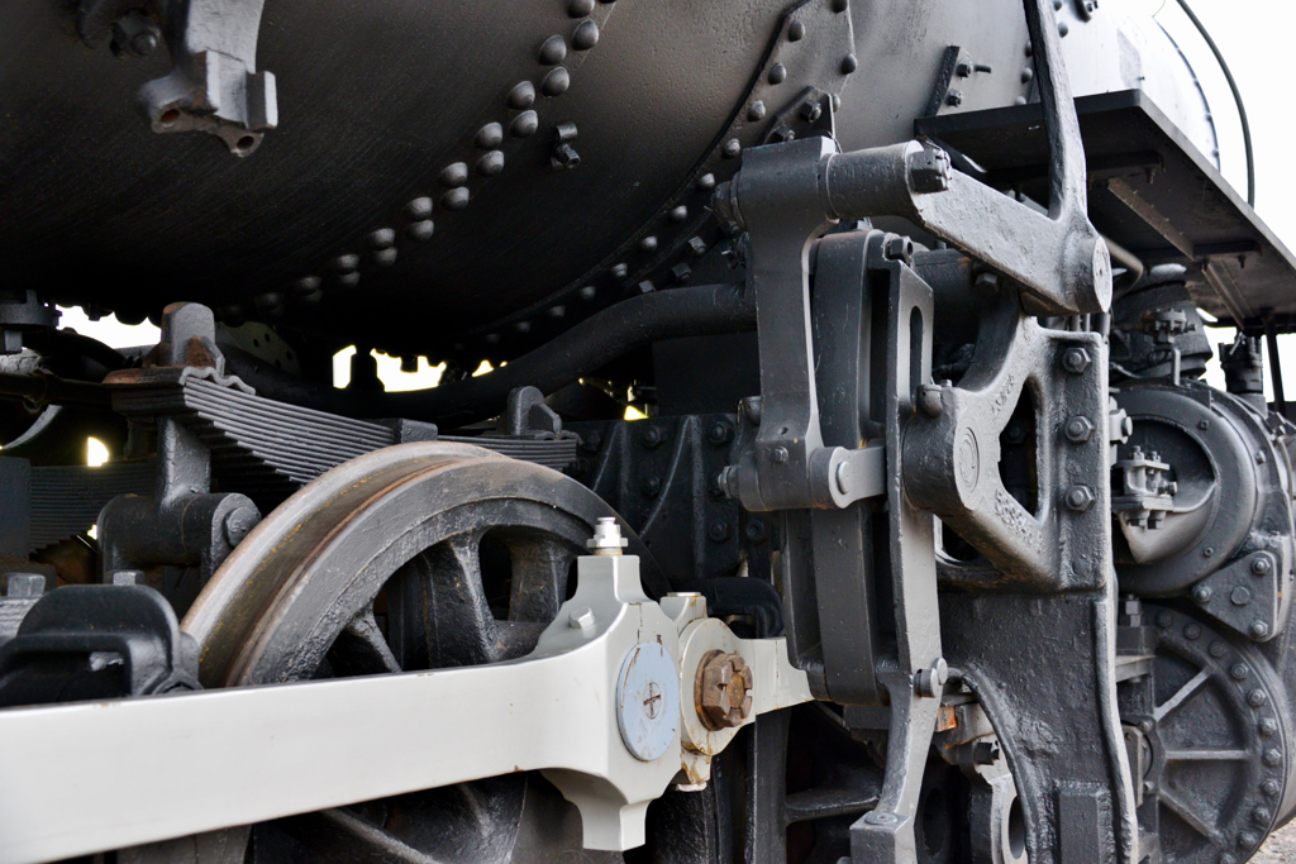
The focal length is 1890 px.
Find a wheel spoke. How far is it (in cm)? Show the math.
Location: (456, 605)
Opposite edges: (447, 539), (466, 664)
Apparent size = √((466 - 447)² + (664 - 539)²) = 126 px
True size ≈ 22.5 cm
Distance from the camera = focal length × true size / apparent size = 1890 × 22.5 / 126 = 337.5 cm
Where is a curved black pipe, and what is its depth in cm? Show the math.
Location: (528, 367)
Opposite edges: (263, 394), (753, 313)
Apparent size = √((753 - 263)² + (394 - 313)²) = 497 px
True size ≈ 107.7 cm
Distance from the camera = focal length × true size / apparent size = 1890 × 107.7 / 497 = 409.6 cm
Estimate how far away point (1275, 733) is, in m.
5.068
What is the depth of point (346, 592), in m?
3.057
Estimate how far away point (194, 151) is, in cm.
325.2
